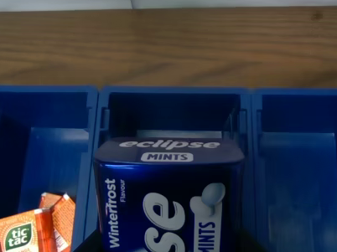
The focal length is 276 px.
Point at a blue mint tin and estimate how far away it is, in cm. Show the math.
Pixel: (166, 206)
Endpoints: (99, 212), (239, 212)
Apparent size = 239 − 99 = 140 px
Actual size ≈ 3.6 cm
Depth = focal length × actual size / apparent size = 276 × 3.6 / 140 = 7.1 cm
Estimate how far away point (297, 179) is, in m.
0.240
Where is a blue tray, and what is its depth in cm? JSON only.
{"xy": [333, 95], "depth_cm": 17.5}
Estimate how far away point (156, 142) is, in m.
0.079
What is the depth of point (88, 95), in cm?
18.0
